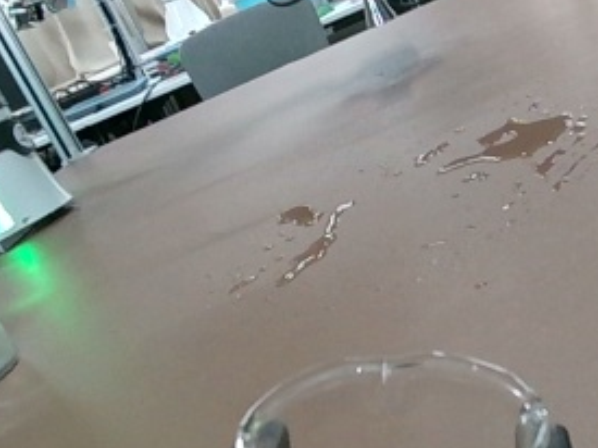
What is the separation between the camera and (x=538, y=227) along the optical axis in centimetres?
48.1

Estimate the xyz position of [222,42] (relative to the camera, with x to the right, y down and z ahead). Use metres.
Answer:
(-0.229, -0.563, 2.661)

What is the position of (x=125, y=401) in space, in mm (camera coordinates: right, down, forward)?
(-101, 105, 543)

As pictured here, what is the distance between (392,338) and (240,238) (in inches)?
12.88

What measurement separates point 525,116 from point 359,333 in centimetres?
31.1

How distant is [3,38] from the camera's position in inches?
72.56

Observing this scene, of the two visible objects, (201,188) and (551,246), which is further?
(201,188)

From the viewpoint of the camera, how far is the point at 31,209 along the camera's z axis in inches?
48.48

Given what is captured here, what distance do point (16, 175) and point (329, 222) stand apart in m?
0.688

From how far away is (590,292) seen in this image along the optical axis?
15.18 inches

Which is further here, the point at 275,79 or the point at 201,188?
the point at 275,79

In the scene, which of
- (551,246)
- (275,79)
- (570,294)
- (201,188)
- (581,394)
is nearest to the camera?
(581,394)

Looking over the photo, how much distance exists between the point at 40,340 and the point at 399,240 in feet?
1.111

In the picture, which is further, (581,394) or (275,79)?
(275,79)

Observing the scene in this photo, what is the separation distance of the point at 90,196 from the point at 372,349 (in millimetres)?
969

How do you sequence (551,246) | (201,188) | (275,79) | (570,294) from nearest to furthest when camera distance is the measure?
1. (570,294)
2. (551,246)
3. (201,188)
4. (275,79)

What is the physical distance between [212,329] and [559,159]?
26.0 cm

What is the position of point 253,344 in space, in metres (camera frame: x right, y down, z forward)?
(-0.025, 0.071, 0.524)

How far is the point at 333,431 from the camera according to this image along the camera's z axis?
0.532 ft

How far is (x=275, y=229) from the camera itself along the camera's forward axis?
2.377ft

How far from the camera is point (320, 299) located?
1.776 ft

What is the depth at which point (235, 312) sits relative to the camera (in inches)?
23.19

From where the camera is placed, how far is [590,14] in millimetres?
939
